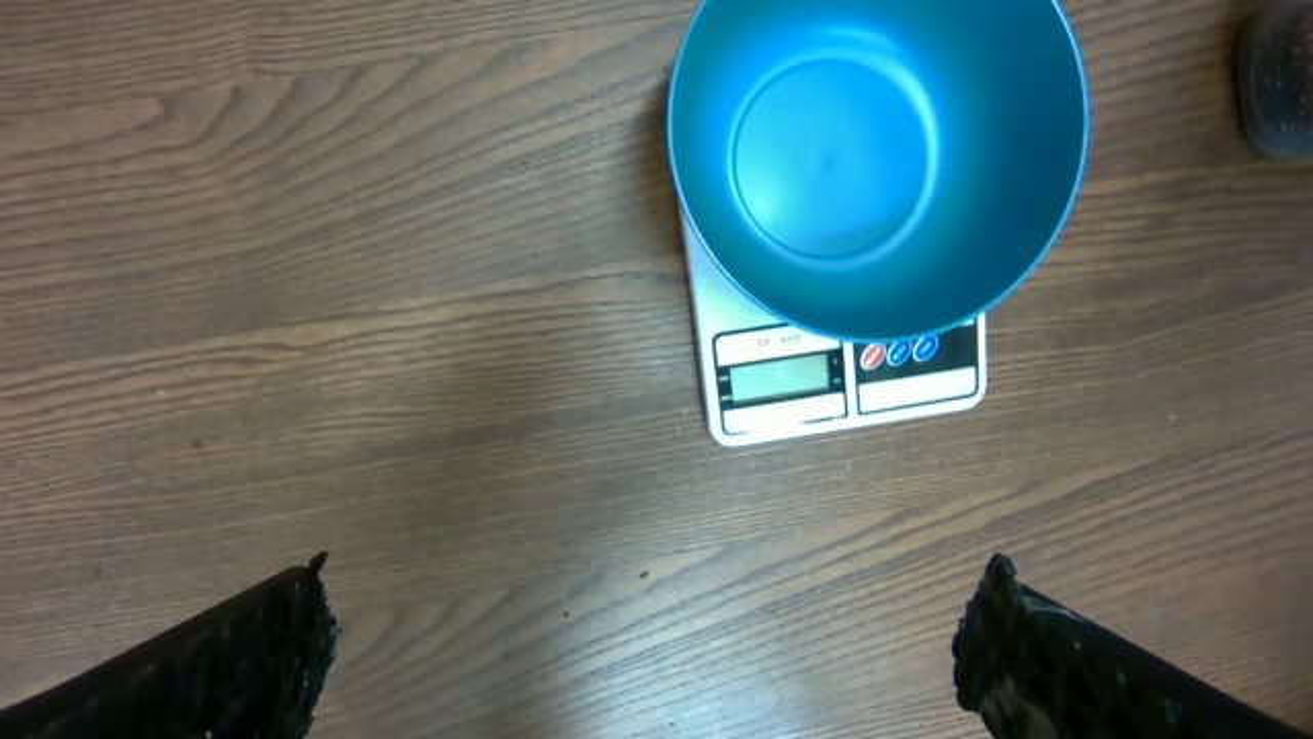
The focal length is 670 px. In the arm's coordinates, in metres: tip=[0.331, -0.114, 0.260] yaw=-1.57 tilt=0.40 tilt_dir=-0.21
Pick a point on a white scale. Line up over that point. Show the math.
White scale: pixel (794, 382)
Spot straight below the gripper: (614, 399)
Gap right in the picture ≈ 0.094 m
Gap up in the picture ≈ 0.011 m
Picture right, in the arm's axes = (cos(yaw), sin(yaw)) = (cos(-1.57), sin(-1.57)) = (0.001, -1.000)
Picture up, in the arm's axes = (-sin(yaw), cos(yaw)) = (1.000, 0.001)
Move = gap right * picture right + gap up * picture up = 0.094 * (0.001, -1.000) + 0.011 * (1.000, 0.001) = (0.011, -0.094) m
Goal = tip + move = (0.331, -0.114) + (0.011, -0.094) = (0.342, -0.208) m
Distance to move = sqrt(0.011^2 + (-0.094)^2) = 0.095 m
Lined up already (within 0.02 m)? 0.095 >= 0.02, so no
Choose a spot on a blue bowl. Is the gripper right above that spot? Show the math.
Blue bowl: pixel (883, 115)
Spot straight below the gripper: (614, 399)
Gap right in the picture ≈ 0.128 m
Gap up in the picture ≈ 0.143 m
Picture right, in the arm's axes = (cos(yaw), sin(yaw)) = (cos(-1.57), sin(-1.57)) = (0.001, -1.000)
Picture up, in the arm's axes = (-sin(yaw), cos(yaw)) = (1.000, 0.001)
Move = gap right * picture right + gap up * picture up = 0.128 * (0.001, -1.000) + 0.143 * (1.000, 0.001) = (0.143, -0.128) m
Goal = tip + move = (0.331, -0.114) + (0.143, -0.128) = (0.474, -0.242) m
Distance to move = sqrt(0.143^2 + (-0.128)^2) = 0.192 m
Lined up (within 0.02 m)? 0.192 >= 0.02, so no
